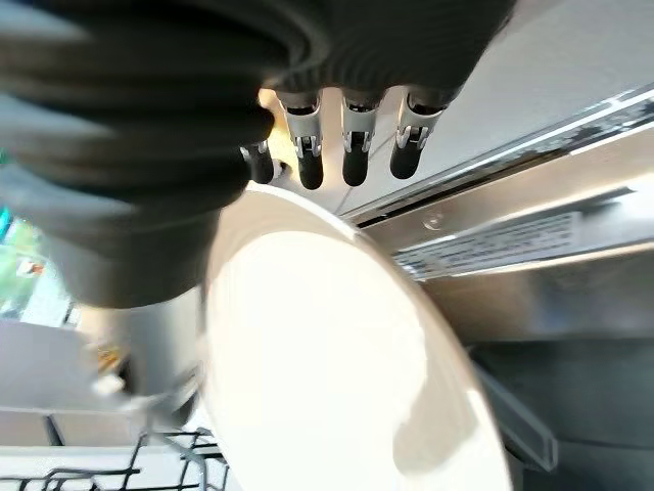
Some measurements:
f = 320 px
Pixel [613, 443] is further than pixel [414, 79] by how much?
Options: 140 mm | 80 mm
80 mm
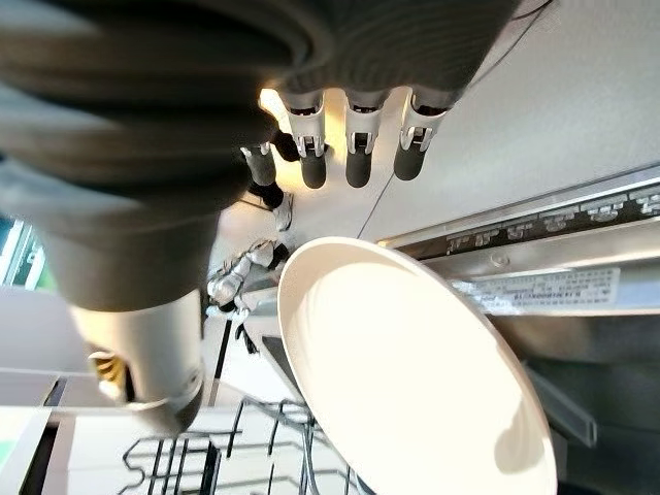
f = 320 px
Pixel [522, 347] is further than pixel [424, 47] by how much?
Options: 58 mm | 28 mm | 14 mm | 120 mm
120 mm
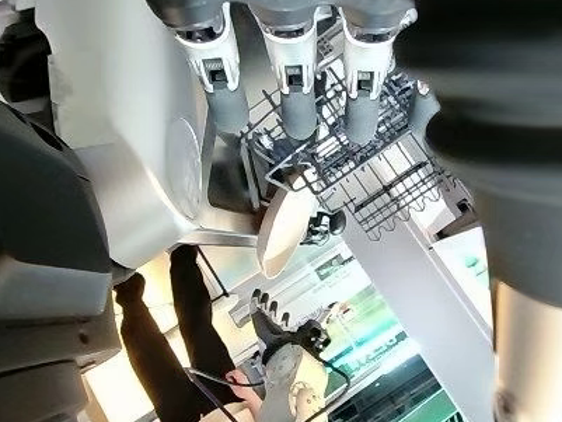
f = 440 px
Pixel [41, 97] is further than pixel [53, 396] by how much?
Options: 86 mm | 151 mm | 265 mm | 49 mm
151 mm
